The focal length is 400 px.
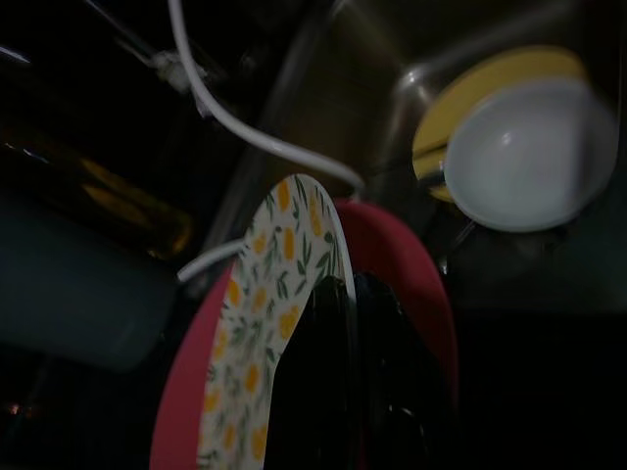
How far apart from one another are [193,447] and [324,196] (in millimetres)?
189

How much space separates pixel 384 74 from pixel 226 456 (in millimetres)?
583

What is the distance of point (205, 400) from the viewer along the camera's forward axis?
249 millimetres

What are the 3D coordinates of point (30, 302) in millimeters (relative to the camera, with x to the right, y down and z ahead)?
(-232, 55, 320)

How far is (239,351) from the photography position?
0.232 m

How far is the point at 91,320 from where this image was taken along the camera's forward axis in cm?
34.6

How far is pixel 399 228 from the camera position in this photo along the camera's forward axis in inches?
6.03

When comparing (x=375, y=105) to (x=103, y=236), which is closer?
(x=103, y=236)

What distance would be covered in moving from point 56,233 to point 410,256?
0.322m

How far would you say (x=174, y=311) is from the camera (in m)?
0.393

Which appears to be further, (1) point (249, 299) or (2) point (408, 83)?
(2) point (408, 83)

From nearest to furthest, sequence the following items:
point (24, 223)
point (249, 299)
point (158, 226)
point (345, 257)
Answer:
point (345, 257) → point (249, 299) → point (24, 223) → point (158, 226)

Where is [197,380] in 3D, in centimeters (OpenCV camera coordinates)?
(-8.0, 9.7, 26.4)

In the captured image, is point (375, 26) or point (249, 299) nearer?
point (249, 299)

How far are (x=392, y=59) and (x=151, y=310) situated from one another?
20.05 inches

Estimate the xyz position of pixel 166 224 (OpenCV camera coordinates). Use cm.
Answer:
(-17.0, -1.0, 44.5)

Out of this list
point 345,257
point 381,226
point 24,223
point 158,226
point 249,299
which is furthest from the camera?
point 158,226

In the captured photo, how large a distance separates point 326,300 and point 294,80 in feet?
1.682

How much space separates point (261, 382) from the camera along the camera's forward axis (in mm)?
199

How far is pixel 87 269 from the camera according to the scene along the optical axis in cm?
34.7

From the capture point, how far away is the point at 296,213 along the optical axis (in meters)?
0.187

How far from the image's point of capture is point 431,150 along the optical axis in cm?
51.8

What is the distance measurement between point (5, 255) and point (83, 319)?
0.258 ft
